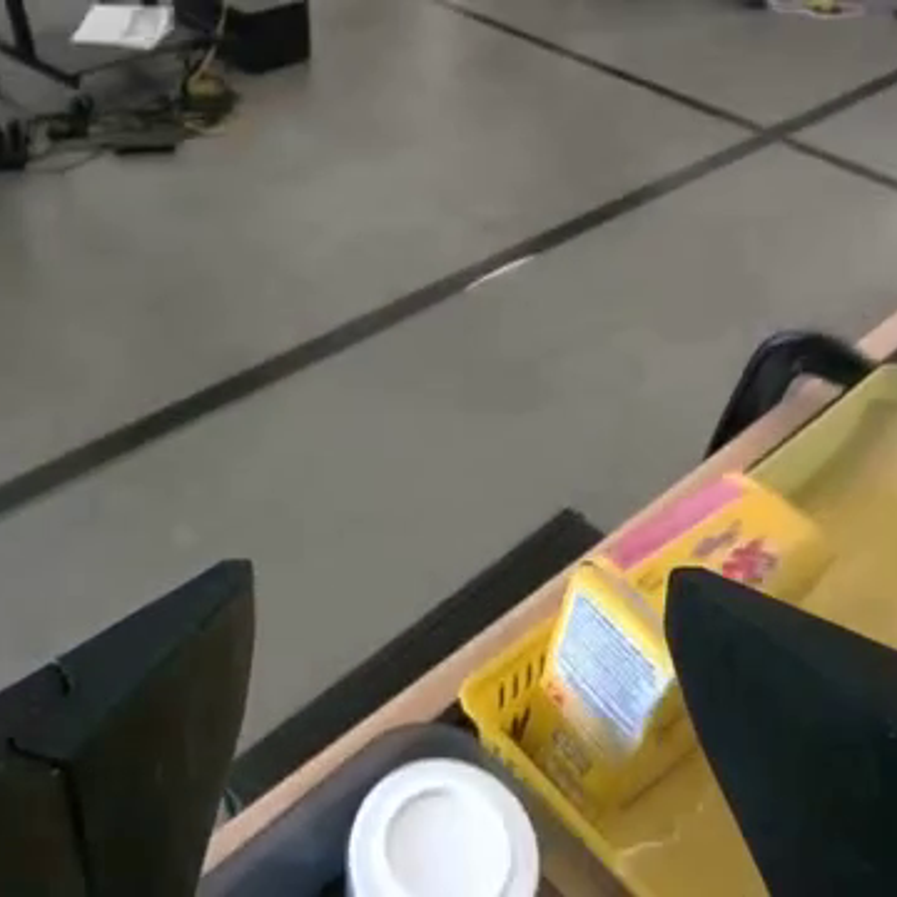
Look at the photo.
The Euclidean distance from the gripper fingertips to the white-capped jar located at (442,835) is 107 millimeters.
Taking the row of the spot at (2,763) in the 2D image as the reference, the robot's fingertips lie above it.
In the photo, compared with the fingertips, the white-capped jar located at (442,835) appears lower.
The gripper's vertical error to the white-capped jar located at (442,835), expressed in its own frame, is 94 millimeters down.
